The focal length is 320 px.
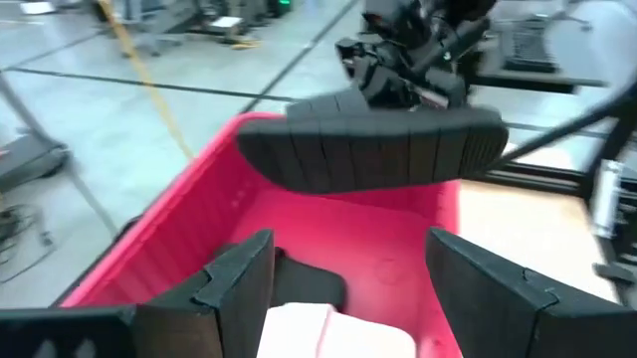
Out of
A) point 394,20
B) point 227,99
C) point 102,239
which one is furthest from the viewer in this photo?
point 227,99

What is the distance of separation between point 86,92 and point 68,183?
1685 millimetres

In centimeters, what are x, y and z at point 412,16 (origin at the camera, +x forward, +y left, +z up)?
(30.1, -8.6, 15.6)

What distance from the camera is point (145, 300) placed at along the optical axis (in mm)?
482

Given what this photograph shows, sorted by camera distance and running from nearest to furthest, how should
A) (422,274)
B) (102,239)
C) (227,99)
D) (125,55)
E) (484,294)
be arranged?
(484,294) → (422,274) → (102,239) → (227,99) → (125,55)

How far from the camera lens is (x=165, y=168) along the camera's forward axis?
2.39 metres

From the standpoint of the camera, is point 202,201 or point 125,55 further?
point 125,55

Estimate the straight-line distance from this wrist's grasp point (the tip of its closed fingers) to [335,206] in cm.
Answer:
64.9

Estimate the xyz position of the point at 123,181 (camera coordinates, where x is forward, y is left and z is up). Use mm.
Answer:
(2308, 1423, 5)

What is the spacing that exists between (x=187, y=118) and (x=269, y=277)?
10.331ft

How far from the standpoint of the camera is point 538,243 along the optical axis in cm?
64.8

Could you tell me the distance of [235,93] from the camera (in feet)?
10.62

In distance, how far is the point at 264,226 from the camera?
72.1 cm

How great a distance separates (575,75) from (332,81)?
2.46 meters

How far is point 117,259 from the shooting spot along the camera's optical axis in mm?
430

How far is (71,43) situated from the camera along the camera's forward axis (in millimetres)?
4804

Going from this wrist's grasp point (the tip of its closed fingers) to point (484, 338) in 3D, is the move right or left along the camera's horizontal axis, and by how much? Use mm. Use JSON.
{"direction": "right", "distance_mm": 28}

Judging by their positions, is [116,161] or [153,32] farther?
[153,32]

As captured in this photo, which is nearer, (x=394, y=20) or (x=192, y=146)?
(x=394, y=20)

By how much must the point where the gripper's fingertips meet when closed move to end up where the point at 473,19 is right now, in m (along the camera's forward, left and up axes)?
(0.227, -0.150, 0.191)

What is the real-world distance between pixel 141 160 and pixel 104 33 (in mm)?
3986

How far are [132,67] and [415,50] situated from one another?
454.7cm

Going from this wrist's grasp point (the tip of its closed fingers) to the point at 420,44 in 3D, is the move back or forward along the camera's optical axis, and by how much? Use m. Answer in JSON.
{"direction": "forward", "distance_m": 0.214}

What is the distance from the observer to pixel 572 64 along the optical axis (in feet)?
3.69

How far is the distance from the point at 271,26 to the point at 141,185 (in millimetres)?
3532

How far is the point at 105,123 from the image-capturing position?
295.9cm

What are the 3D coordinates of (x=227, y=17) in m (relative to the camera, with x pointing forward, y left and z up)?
(4.758, 1.393, 2.452)
